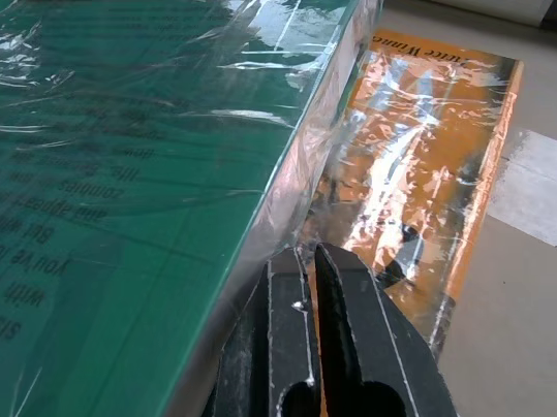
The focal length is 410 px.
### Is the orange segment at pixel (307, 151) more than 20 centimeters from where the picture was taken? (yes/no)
not in frame

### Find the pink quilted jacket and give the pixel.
pink quilted jacket not found

### Depth of the orange book at pixel (430, 163) from the viewer? Give it in centimeters. Round it.
14

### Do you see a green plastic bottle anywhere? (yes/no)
no

